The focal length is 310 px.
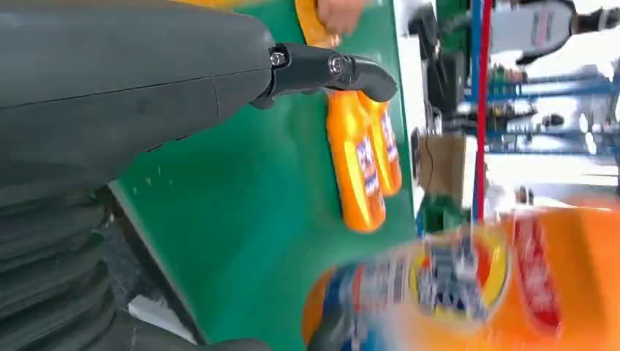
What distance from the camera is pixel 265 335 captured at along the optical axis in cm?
44.4

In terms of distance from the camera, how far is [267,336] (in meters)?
0.451

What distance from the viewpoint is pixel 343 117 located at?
500mm

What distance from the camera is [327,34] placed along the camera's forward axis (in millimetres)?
495
